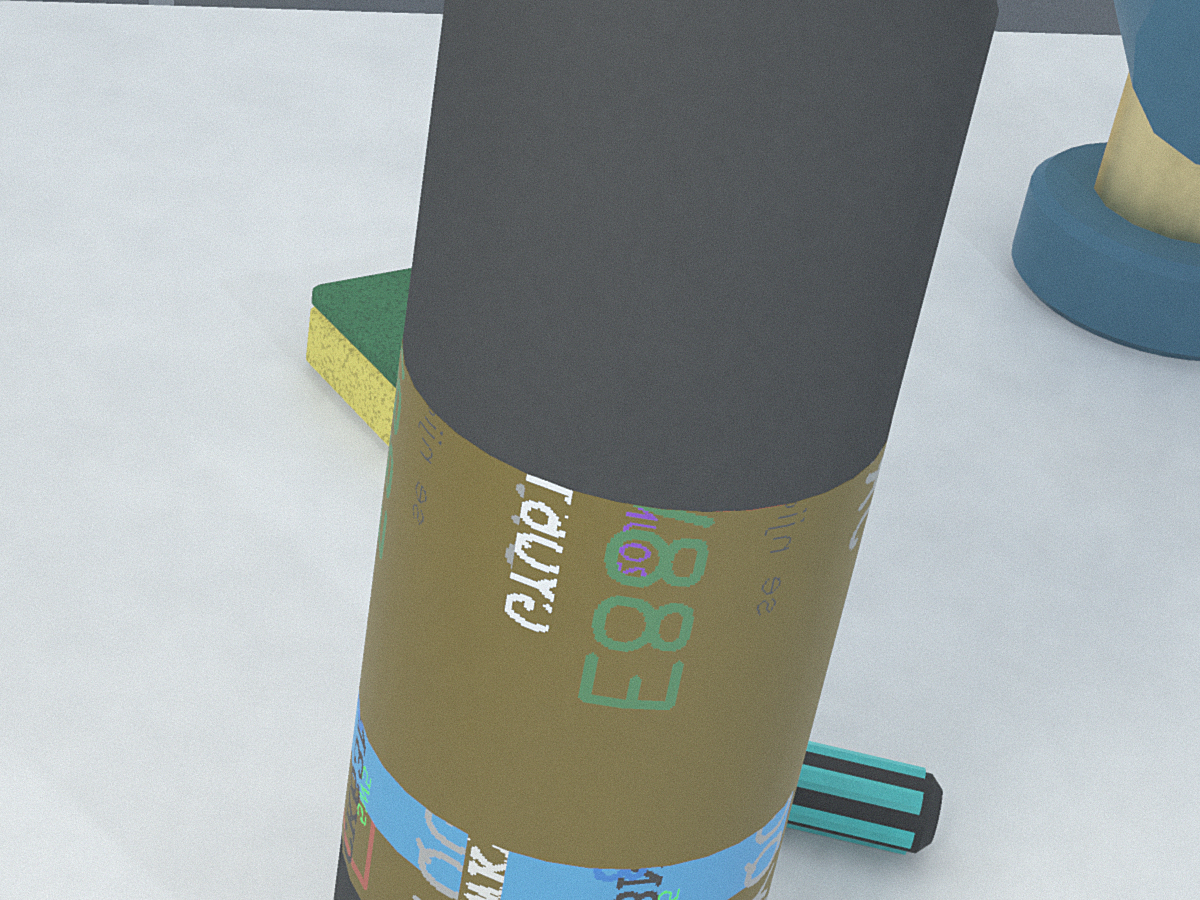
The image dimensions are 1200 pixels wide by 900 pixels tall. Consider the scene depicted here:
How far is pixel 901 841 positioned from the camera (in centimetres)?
53.5

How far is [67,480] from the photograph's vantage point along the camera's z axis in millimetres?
620

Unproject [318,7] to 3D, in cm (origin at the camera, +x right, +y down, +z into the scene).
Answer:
(-34.6, -54.4, 282.2)

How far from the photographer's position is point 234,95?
83.8 centimetres

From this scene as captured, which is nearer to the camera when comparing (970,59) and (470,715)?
(970,59)

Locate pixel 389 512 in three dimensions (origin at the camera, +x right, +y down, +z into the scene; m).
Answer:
(-0.038, 0.011, 0.411)

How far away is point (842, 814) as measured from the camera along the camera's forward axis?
535mm

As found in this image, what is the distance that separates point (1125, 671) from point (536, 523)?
0.955ft

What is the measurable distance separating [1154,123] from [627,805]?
41.2 cm

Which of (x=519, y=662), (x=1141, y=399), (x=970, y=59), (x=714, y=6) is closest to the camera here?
(x=714, y=6)

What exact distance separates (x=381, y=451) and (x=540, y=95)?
1.054ft

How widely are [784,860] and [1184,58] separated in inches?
12.75

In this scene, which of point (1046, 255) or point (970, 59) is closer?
point (970, 59)

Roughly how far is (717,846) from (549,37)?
160mm

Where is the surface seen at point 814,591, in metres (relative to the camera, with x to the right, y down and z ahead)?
(0.037, 0.025, 0.398)

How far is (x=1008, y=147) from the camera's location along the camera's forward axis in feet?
2.972

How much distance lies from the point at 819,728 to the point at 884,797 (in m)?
0.049

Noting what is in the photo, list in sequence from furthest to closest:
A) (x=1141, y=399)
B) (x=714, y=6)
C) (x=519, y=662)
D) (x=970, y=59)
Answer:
(x=1141, y=399) → (x=519, y=662) → (x=970, y=59) → (x=714, y=6)

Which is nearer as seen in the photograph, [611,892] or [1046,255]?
[611,892]

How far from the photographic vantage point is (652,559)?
1.237 ft

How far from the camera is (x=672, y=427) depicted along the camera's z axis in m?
0.363

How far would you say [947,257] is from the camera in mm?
816

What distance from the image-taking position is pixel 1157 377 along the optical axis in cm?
76.5
